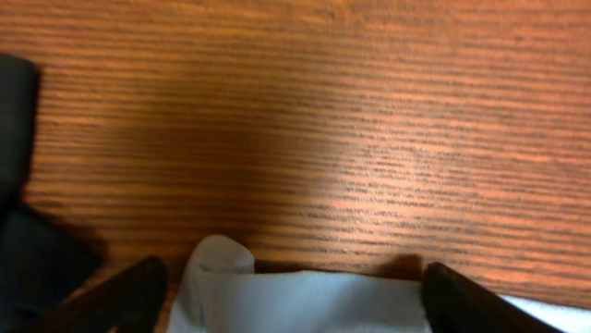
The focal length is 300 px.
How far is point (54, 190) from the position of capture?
0.10 meters

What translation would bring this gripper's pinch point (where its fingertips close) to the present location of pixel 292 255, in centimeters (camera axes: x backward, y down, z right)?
(-0.6, -0.4, -0.1)

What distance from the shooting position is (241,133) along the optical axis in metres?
0.10

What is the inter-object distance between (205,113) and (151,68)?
25 mm

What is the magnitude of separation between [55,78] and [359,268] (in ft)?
0.41

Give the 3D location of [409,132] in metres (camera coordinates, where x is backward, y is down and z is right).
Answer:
(-0.102, -0.012, 0.039)

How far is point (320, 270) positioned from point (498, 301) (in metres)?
0.05

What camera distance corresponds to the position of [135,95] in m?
0.10

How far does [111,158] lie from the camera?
10.3cm

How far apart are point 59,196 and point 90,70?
0.04 m

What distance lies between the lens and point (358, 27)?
103 mm

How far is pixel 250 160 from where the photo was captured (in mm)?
102

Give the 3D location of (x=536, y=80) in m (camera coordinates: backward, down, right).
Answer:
(-0.102, -0.030, 0.082)

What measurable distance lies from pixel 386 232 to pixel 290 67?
2.57 inches

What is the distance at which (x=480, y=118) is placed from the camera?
0.335 ft

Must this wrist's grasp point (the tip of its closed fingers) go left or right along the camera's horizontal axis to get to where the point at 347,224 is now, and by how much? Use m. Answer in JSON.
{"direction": "right", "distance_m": 0.018}

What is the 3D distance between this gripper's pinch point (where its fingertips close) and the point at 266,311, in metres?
0.02

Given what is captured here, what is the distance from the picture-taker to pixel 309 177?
4.03 inches

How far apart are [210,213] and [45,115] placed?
0.07 m

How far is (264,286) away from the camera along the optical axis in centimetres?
9.8

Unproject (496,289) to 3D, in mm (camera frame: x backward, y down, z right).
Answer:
(-100, 41, 68)
